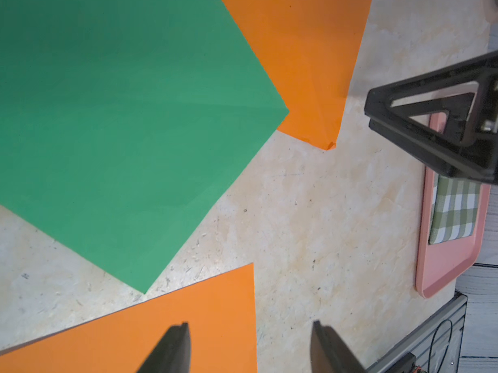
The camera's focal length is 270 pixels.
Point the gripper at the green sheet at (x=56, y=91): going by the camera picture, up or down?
up
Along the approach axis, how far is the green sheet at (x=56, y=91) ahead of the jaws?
roughly 100 mm
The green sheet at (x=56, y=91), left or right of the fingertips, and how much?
left: 108 mm
